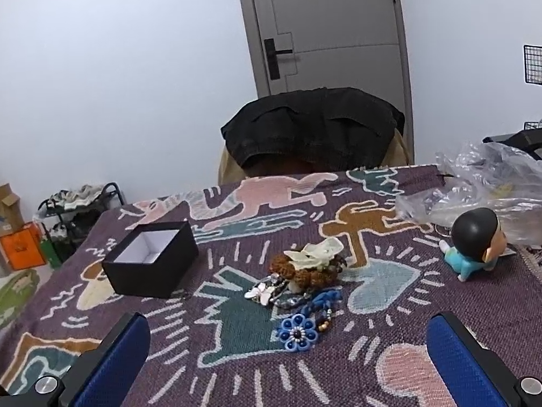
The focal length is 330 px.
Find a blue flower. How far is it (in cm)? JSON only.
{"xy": [298, 331], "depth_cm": 32.3}
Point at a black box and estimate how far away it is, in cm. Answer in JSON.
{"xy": [157, 273], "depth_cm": 41.5}
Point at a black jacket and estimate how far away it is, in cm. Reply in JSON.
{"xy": [340, 127], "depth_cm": 84.4}
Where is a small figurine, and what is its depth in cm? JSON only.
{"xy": [477, 236], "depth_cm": 32.1}
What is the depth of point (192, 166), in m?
1.974
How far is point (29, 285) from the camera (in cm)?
190.1
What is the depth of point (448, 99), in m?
1.331
